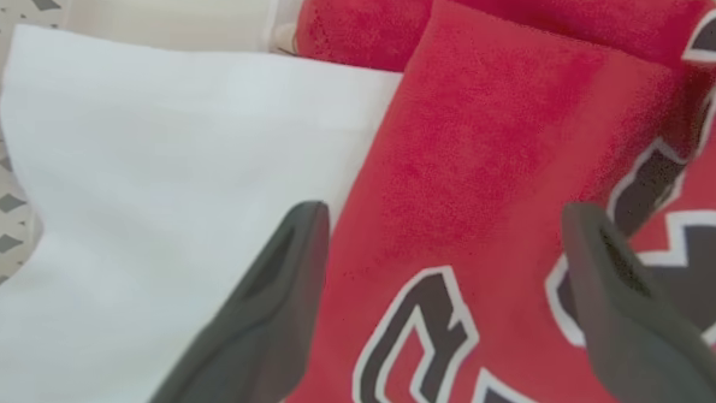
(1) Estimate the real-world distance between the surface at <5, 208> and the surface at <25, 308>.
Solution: 33 mm
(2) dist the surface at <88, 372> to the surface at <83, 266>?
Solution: 32 mm
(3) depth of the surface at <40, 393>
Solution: 196 mm
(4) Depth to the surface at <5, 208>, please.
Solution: 202 mm
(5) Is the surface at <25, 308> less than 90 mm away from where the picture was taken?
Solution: No
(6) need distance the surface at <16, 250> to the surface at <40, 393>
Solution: 46 mm
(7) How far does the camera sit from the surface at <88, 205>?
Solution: 187 mm
